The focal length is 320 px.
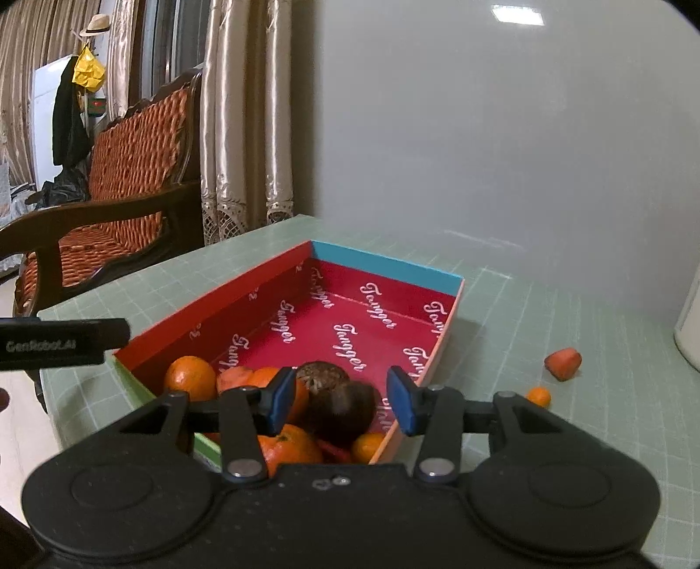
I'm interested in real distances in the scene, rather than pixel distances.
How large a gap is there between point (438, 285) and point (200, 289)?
268 millimetres

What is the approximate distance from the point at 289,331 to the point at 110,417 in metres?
0.176

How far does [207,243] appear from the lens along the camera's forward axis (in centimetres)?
70.5

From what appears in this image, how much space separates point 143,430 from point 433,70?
591mm

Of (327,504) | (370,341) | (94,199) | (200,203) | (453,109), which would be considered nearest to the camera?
(327,504)

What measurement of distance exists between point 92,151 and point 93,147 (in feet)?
0.091

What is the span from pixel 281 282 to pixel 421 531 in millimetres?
292

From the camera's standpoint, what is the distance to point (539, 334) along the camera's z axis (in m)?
0.302

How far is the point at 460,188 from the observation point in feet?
1.618

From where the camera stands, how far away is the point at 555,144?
36.4 cm

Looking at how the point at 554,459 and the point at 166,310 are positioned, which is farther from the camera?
the point at 166,310

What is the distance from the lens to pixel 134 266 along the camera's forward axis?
2.270 feet

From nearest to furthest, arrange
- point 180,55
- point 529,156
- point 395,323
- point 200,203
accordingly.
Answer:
1. point 395,323
2. point 529,156
3. point 200,203
4. point 180,55

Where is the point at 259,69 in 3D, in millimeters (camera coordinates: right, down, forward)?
(-175, -483, 553)

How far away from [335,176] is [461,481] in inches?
26.10

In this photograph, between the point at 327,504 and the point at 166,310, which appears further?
the point at 166,310

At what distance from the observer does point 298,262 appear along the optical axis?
1.094 ft

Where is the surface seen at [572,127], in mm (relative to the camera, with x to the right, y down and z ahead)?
(334, -246, 336)

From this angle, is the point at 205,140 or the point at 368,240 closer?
the point at 368,240

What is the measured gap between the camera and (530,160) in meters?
0.401

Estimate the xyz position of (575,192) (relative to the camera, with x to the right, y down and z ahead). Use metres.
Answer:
(0.343, -0.154, 0.371)

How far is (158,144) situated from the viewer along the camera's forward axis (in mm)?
767

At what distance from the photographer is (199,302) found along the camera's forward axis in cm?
23.0
